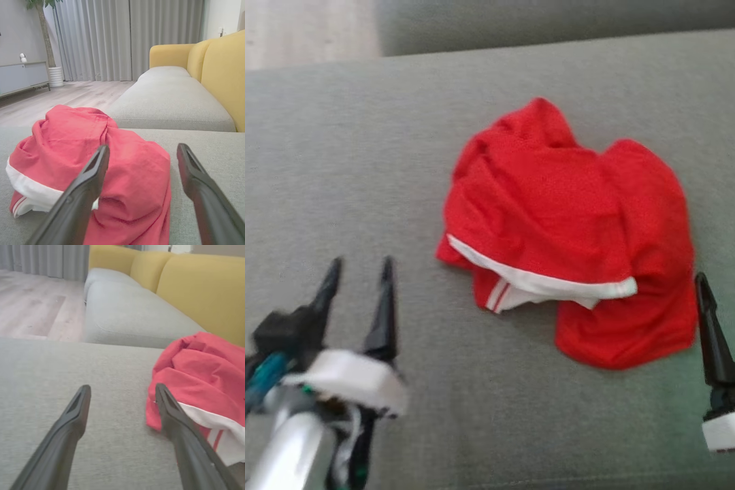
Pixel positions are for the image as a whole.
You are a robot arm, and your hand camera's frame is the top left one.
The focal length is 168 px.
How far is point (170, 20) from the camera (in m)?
3.311
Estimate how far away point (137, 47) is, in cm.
360.7
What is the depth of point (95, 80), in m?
4.048
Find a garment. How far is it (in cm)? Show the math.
Pixel: (75, 142)
Edges: (6, 171), (170, 179)
Size in the image = sqrt((170 - 6)**2 + (179 - 171)**2) = 164 px
True size ~ 20.4 cm
Distance from the camera = focal length * true size / size in the image = 168 * 20.4 / 164 = 20.9 cm
